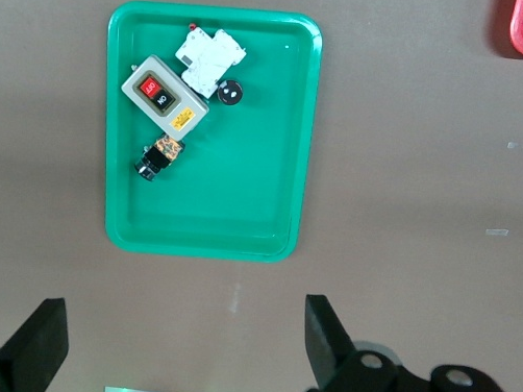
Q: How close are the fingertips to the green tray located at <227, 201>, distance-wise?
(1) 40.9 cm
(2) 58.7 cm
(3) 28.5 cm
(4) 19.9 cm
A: 1
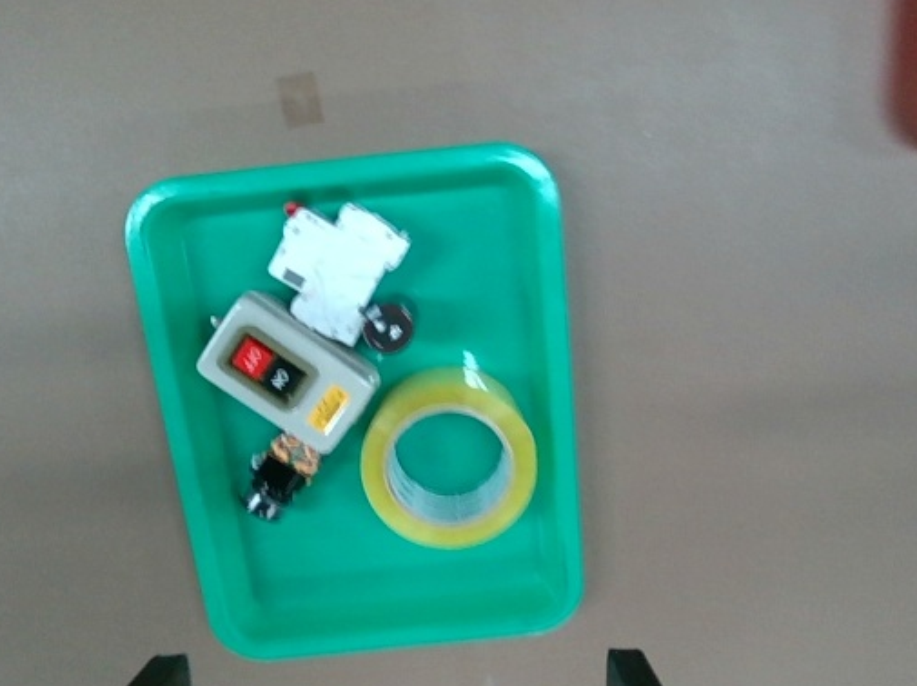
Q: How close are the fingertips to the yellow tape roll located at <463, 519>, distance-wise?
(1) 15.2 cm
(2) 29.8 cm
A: 2
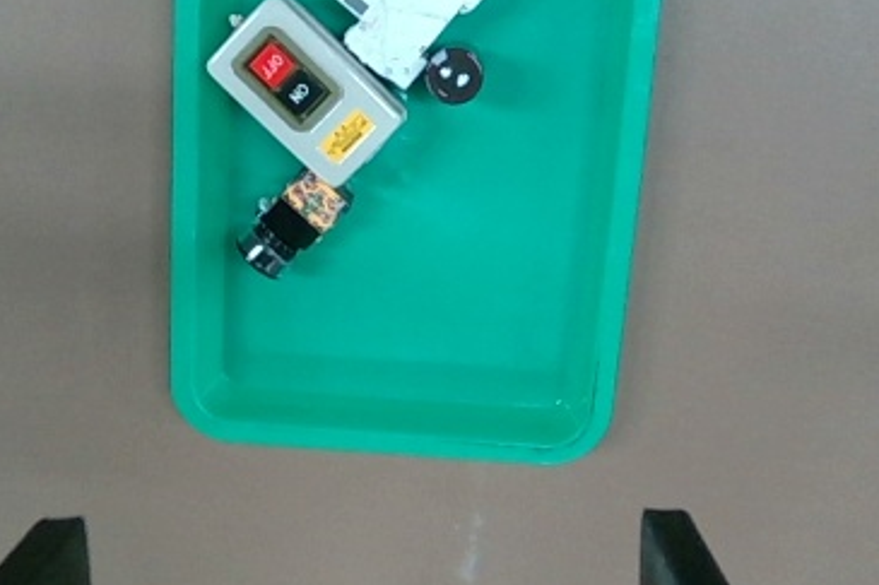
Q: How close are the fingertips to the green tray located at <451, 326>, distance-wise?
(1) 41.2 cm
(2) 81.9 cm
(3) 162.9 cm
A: 1
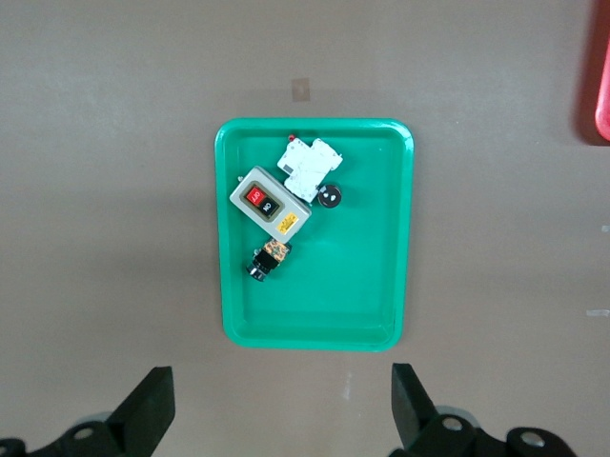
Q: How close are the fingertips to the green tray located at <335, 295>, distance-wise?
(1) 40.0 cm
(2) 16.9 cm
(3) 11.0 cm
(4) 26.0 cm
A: 1
